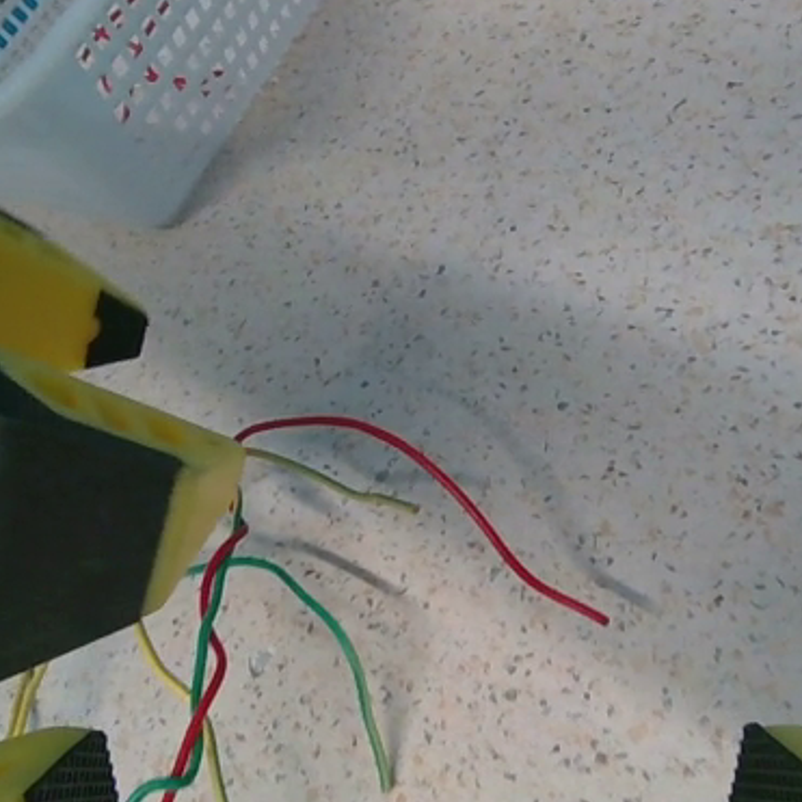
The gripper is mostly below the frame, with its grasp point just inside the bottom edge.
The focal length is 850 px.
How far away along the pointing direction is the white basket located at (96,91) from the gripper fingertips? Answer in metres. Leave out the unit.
0.275
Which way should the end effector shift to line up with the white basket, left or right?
left
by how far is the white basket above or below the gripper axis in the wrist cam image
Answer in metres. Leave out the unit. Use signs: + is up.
+0.055
